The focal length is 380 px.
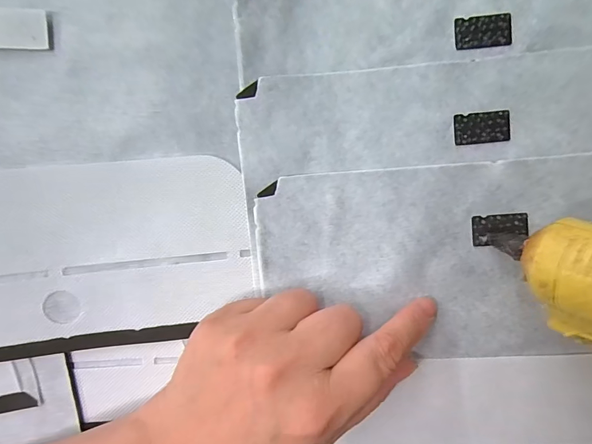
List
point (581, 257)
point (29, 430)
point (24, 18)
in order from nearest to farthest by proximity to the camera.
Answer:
point (581, 257)
point (24, 18)
point (29, 430)

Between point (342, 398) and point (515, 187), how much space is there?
0.139 metres

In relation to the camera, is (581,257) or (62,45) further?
(62,45)

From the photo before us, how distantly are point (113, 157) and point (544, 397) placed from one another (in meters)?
0.262

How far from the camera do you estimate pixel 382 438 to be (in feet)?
0.686

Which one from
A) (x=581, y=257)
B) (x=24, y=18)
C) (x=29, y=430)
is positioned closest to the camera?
(x=581, y=257)

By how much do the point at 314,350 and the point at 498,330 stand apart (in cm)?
10.5

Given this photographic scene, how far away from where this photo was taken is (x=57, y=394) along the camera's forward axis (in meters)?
0.212

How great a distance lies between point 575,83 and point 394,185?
10.7 cm

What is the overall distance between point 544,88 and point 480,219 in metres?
0.075

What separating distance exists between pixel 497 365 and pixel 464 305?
0.037 m

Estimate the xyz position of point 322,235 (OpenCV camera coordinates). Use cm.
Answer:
(1.5, 0.7, 20.8)

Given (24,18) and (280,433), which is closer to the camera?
(280,433)

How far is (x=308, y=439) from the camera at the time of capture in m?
0.152

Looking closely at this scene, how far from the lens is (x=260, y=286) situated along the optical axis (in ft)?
0.689

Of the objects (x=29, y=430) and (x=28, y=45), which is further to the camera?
(x=29, y=430)

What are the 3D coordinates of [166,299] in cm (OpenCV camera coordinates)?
(-7.0, 4.3, 20.9)

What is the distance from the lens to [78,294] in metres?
0.207

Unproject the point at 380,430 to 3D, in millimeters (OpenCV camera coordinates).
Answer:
(47, 116, 209)

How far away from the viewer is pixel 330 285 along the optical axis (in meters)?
0.208

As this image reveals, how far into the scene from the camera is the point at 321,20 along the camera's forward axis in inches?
8.11

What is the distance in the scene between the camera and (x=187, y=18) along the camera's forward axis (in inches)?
7.94

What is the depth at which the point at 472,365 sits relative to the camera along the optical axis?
7.89 inches
